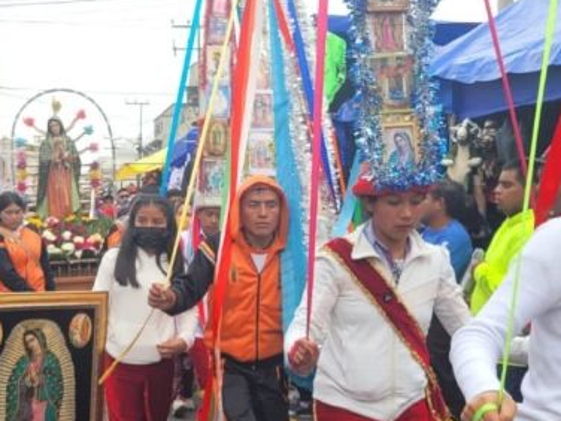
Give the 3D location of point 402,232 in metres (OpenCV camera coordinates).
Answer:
(0.48, 0.09, 3.93)

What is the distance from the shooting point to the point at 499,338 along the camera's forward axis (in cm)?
242

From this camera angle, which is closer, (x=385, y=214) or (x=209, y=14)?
(x=385, y=214)

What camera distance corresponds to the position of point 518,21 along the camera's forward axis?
302 inches

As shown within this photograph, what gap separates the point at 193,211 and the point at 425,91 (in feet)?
9.72

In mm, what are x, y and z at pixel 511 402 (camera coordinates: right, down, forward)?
(512, 431, 2246)

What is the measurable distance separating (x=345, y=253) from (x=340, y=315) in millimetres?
252

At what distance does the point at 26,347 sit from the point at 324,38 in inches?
101

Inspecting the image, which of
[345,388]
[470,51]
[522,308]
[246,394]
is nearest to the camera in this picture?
[522,308]

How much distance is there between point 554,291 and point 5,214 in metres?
5.77

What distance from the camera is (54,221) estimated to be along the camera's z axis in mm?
10929

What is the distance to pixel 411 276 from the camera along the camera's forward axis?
13.2 feet

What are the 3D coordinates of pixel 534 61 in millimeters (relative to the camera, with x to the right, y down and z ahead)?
(1602, -942, 6435)

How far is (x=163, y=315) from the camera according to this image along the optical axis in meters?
5.12

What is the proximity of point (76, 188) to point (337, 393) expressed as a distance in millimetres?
10261

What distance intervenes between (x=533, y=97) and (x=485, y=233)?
1178 millimetres

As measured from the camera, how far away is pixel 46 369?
16.2 ft

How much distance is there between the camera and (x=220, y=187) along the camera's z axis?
261 inches

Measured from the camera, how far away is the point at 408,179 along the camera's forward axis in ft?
12.5

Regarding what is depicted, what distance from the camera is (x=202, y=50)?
6.95 metres

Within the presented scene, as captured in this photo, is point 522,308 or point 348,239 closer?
point 522,308

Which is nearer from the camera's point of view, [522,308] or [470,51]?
[522,308]

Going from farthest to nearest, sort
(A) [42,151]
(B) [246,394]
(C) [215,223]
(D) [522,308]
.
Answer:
(A) [42,151]
(C) [215,223]
(B) [246,394]
(D) [522,308]
